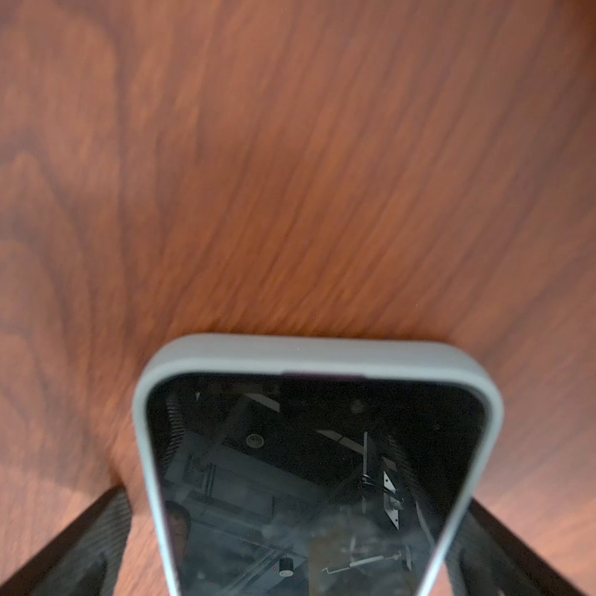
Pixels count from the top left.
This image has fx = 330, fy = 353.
Query: I'd like to know the vertical offset, gripper frame, from my fingers' line to the phone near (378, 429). Reply in plain English.
Result: Relative to where the jaws point in the wrist view, the phone is 3.4cm up.
Query: What lateral offset do the fingertips have to make up to be aligned with the phone? Reply in plain English.
Result: The arm's lateral step to align the jaws with the phone is 1.9cm to the right.
